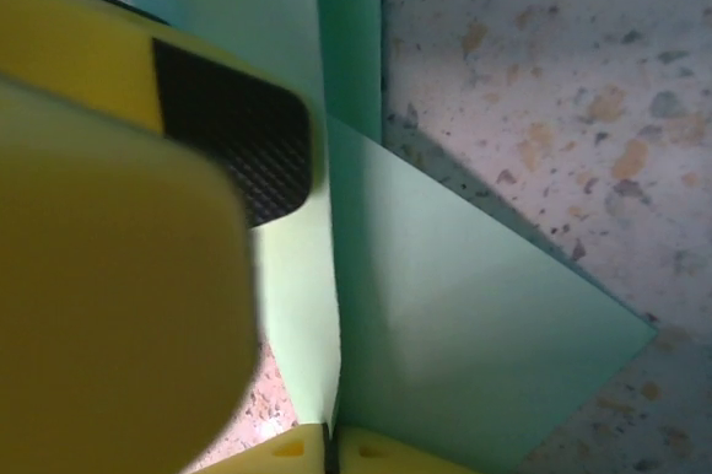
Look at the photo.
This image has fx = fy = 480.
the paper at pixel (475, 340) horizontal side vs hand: Right.
